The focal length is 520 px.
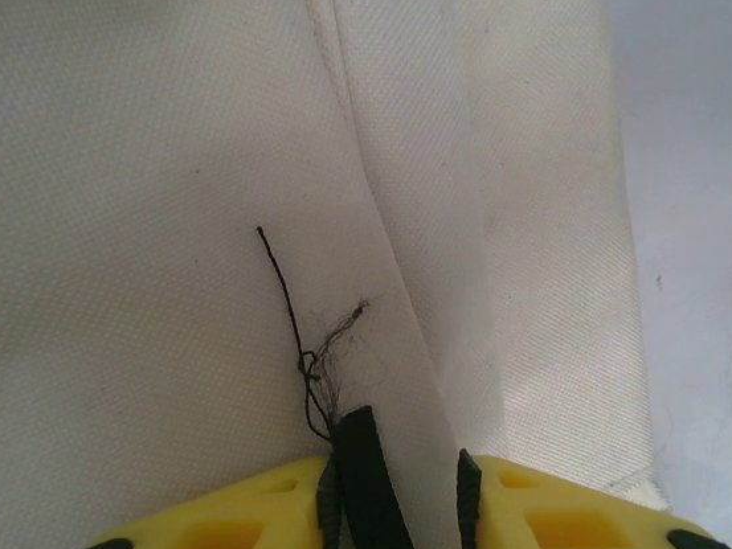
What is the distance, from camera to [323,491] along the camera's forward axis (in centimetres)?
7.7

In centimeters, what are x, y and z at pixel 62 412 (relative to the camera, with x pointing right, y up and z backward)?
(-4.9, -2.2, -8.5)

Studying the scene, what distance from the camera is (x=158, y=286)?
0.087m

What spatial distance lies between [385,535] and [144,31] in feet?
0.285

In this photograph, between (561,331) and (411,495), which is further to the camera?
(561,331)

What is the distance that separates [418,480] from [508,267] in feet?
0.173

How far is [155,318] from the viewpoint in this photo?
87mm

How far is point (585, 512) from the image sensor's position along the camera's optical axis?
2.67 inches

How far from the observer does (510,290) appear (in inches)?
4.73

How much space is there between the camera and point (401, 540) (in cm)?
8.7

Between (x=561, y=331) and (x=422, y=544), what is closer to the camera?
(x=422, y=544)

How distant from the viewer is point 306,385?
0.090m

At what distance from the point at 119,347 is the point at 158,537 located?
3.4cm

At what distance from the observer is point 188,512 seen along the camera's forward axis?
0.071 metres

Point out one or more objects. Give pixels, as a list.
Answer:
- seam ridge (409, 302)

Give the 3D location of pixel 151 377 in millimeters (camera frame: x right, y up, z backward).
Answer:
(-35, -17, -87)
